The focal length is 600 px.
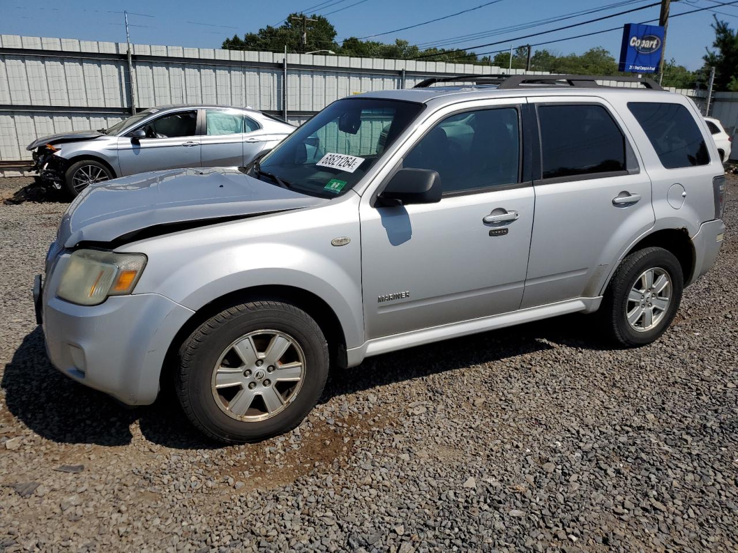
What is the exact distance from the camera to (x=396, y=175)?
336 centimetres

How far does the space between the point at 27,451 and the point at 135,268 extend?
48.6 inches

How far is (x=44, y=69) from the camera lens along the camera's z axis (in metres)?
13.4

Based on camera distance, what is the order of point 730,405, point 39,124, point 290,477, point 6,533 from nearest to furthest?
point 6,533
point 290,477
point 730,405
point 39,124

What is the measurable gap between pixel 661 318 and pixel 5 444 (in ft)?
15.1

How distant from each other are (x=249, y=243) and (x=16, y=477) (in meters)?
1.64

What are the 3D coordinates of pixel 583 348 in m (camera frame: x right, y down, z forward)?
(1.71, 0.58, 4.77)

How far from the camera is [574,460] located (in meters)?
3.29

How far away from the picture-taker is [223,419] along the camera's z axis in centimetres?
318

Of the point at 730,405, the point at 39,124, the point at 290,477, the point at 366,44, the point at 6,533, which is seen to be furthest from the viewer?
the point at 366,44

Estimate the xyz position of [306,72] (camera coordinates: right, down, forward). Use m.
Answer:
(-1.69, -5.51, 16.19)

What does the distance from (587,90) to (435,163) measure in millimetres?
1518

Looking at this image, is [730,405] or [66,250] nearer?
[66,250]

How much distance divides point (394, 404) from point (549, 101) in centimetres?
230

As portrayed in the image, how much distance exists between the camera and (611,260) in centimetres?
434

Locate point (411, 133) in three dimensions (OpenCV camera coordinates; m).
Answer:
(0.26, -0.86, 3.59)

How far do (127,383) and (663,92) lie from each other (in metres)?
4.38

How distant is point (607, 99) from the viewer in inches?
173

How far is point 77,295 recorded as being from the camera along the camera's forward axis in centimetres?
298

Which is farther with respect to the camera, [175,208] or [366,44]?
[366,44]

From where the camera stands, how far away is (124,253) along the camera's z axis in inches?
114

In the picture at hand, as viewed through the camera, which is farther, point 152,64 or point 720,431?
point 152,64

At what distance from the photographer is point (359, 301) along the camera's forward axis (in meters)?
3.45
